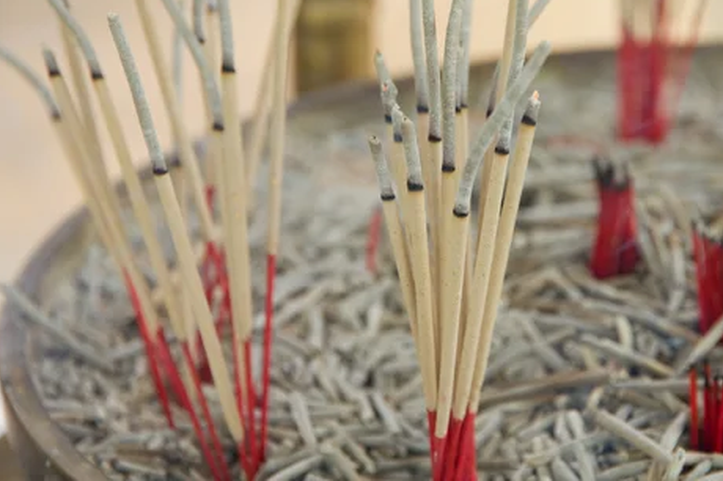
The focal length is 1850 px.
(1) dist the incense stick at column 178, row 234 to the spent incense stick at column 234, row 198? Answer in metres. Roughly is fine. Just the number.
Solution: 0.02
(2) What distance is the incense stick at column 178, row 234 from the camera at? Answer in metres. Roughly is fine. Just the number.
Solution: 0.51
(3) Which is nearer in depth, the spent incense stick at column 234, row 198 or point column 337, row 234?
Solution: spent incense stick at column 234, row 198
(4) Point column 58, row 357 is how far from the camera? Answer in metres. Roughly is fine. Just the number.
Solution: 0.61
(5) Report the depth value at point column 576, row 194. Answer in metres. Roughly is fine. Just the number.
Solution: 0.74
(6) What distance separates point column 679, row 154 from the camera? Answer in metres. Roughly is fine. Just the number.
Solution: 0.78
